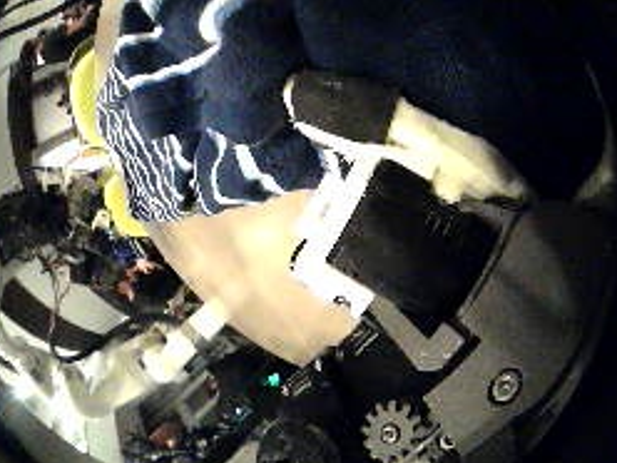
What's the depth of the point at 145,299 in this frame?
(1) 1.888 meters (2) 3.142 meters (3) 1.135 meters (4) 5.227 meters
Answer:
(3) 1.135 meters
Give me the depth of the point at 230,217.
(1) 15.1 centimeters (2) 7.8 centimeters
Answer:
(1) 15.1 centimeters
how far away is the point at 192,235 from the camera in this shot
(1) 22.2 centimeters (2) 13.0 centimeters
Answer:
(1) 22.2 centimeters
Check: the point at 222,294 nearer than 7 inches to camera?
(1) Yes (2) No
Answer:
(2) No
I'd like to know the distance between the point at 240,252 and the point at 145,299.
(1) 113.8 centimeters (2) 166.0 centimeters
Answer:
(2) 166.0 centimeters
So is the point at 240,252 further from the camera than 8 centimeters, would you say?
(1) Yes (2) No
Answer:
(1) Yes
